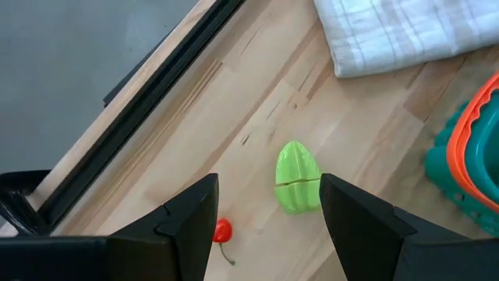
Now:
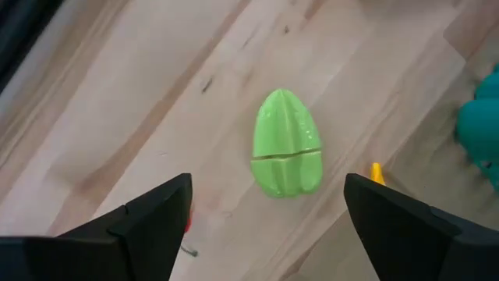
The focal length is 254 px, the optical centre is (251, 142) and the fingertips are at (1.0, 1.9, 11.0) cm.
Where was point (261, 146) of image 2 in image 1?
[280, 177]
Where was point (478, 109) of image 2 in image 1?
[439, 152]
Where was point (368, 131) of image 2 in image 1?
[359, 171]
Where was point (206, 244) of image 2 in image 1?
[242, 255]
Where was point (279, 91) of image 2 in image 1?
[292, 142]
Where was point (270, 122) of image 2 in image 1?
[286, 161]
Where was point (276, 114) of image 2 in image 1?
[289, 156]
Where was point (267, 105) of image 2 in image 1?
[283, 151]
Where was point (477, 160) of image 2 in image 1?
[449, 193]
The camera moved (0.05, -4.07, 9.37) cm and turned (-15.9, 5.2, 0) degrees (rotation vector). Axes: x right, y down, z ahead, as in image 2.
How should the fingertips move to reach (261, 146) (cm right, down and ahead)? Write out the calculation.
In image 1: (280, 177)
Lens distortion: small
With the camera's turn undone = (280, 177) rotated by (15.9, -5.2, 0) degrees = (257, 106)
Shift in y = 106 - 146 = -40 px
Pixels from centre = 106 - 142 = -36 px
Depth = (focal length × move down - pixels from centre × move ahead) / shift = (254 × (-4.07) - (-36) × 9.37) / (-40) = (-1033.78 - (-337.32)) / (-40) = -696.46 / (-40) = 17.4 cm
Right of the camera = (x - centre x) × depth / focal length = (261 - 251) × 17.4 / 254 = 0.7 cm
Down from the camera = (y - centre y) × depth / focal length = (146 - 142) × 17.4 / 254 = 0.3 cm
From the fingertips = (right, down, depth) - fingertips = (0.7, 0.3, 17.4) - (1.0, 1.9, 11.0) = (-0.3, -1.6, 6.4) cm
Is that point where the fingertips would close? no
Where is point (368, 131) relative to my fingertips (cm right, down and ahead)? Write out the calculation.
In image 1: (359, 171)
Lens distortion: small
With the camera's turn undone = (359, 171) rotated by (15.9, -5.2, 0) degrees = (333, 100)
Shift in x = 333 - 368 = -35 px
Pixels from centre = 333 - 251 = 82 px
Depth = (focal length × move right - pixels from centre × move ahead) / shift = (254 × 0.05 - 82 × 9.37) / (-35) = (12.7 - 768.34) / (-35) = -755.64 / (-35) = 21.6 cm
Right of the camera ≈ 10.1 cm
Down from the camera ≈ -1.0 cm
From the fingertips = (right, down, depth) - fingertips = (10.1, -1.0, 21.6) - (1.0, 1.9, 11.0) = (9.1, -2.9, 10.6) cm
Is that point where the fingertips would close? no
